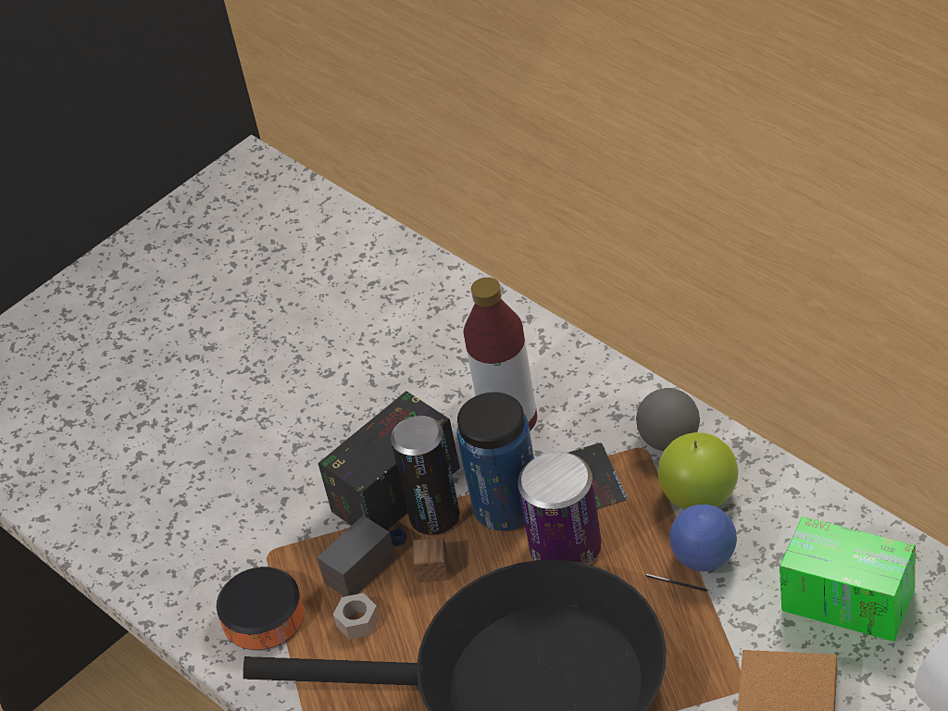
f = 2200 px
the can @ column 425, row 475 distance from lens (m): 2.22
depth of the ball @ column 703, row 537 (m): 2.16
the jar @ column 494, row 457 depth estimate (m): 2.19
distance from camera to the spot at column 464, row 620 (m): 2.18
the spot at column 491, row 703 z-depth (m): 2.13
